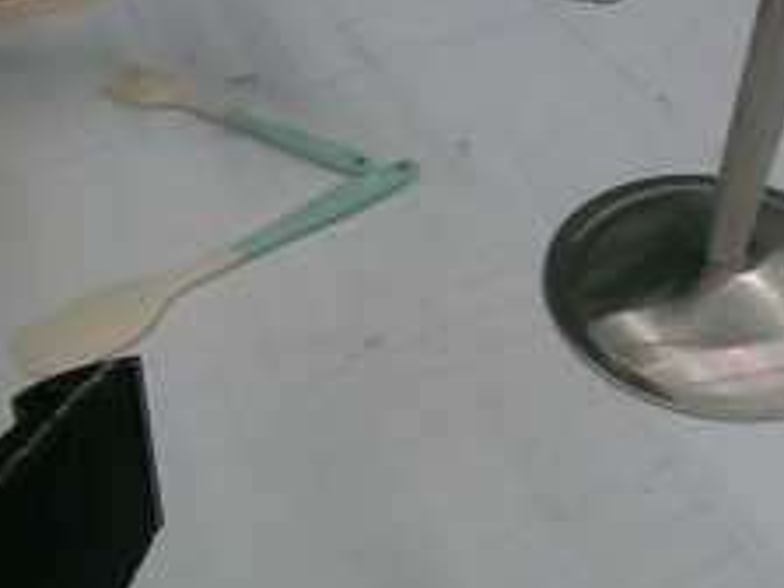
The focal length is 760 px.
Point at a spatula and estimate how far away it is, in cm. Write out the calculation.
Position in the image: (92, 327)
Endpoints: (21, 363), (416, 166)
Span in pixels = √((416 - 21)² + (363 - 166)²) = 441 px
Physical span ≈ 21.1 cm
Depth = focal length × physical span / span in pixels = 760 × 21.1 / 441 = 36.4 cm
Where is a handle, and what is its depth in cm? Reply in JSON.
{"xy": [376, 187], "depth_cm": 38.8}
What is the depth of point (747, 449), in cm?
28.1
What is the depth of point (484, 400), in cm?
30.3
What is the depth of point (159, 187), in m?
0.408
